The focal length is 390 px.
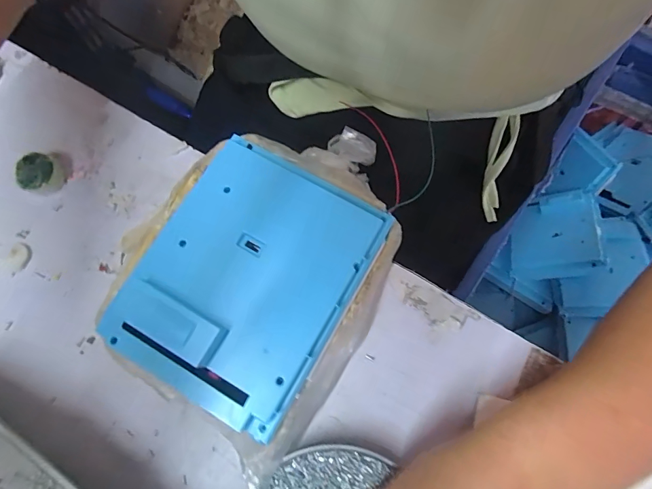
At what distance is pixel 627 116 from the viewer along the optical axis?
0.772 metres

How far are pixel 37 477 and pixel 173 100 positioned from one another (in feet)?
2.278

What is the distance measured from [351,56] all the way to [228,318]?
6.88 inches

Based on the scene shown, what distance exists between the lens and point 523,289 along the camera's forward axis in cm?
62.2

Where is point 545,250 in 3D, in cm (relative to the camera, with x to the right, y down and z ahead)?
(34.2, 1.0, 61.2)

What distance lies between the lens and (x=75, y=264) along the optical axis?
0.307 m

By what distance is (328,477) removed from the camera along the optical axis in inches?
9.84

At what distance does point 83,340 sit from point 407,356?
240mm

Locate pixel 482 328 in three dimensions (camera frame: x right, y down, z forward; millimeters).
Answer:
(115, 61, 287)

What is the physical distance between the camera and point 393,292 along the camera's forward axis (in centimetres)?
29.7

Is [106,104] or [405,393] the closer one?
[405,393]

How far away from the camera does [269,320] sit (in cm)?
23.4

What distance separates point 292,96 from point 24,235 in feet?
0.837

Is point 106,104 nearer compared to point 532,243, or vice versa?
point 106,104

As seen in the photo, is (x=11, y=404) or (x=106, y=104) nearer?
(x=11, y=404)

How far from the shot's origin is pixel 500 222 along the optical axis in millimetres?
412

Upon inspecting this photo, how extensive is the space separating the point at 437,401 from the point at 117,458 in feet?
0.736

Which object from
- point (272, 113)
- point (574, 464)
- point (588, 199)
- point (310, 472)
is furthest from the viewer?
point (588, 199)

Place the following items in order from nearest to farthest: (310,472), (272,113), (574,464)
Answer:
(574,464), (310,472), (272,113)

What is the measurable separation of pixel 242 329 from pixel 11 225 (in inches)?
9.01

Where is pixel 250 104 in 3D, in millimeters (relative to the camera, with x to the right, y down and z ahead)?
(-75, -140, 393)

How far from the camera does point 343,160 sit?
303 millimetres

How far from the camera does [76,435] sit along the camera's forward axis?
0.273 metres
